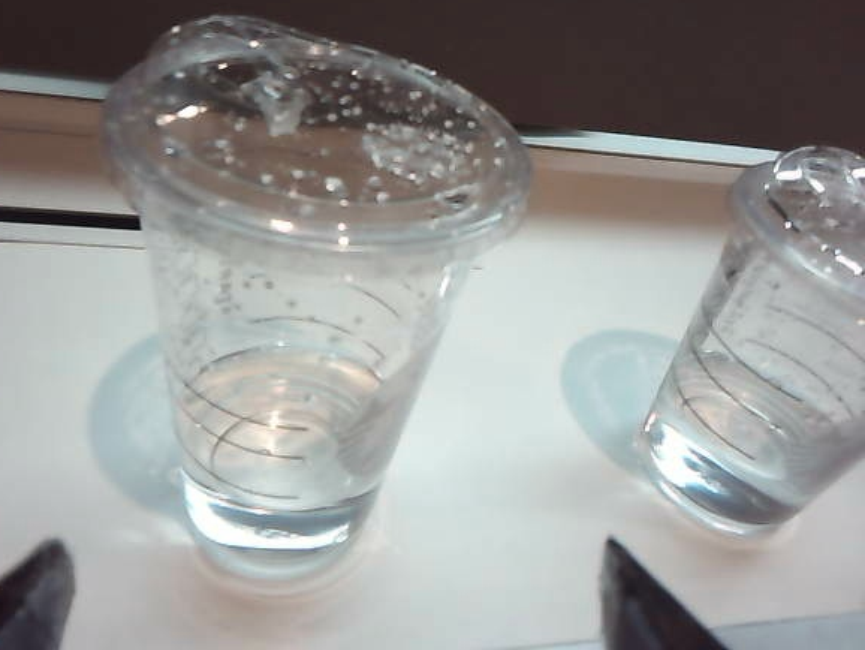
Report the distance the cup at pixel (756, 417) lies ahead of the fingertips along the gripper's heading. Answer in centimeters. Approximately 12.4 centimeters.
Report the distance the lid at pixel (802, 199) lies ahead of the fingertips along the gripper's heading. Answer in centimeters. Approximately 15.0 centimeters.
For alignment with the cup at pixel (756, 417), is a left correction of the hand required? No.
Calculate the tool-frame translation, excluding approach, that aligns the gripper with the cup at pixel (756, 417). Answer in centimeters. You'd move 13.3 centimeters to the right and 7.4 centimeters down.
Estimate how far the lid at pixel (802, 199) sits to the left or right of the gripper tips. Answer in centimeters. Estimate: 14.2 centimeters to the right.
